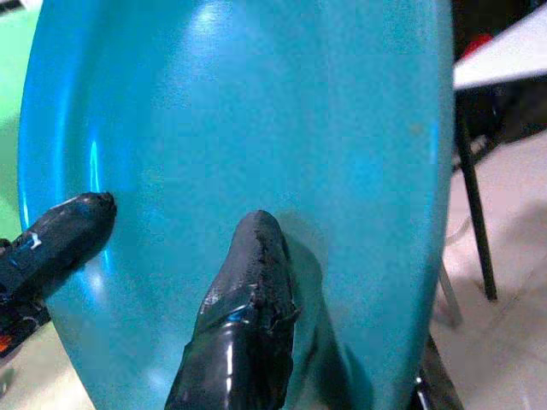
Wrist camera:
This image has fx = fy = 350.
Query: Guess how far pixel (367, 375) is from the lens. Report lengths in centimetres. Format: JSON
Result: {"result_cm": 6.9}
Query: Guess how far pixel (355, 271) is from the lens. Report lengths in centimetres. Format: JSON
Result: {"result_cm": 7.8}
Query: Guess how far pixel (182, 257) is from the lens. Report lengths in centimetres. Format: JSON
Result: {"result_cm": 14.1}
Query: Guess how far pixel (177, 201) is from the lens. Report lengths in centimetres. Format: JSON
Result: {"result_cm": 14.2}
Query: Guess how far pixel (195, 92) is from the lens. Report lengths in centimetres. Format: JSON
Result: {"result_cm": 13.1}
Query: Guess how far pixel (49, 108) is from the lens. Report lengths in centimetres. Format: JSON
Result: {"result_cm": 18.0}
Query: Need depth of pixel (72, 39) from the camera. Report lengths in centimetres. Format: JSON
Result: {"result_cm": 16.6}
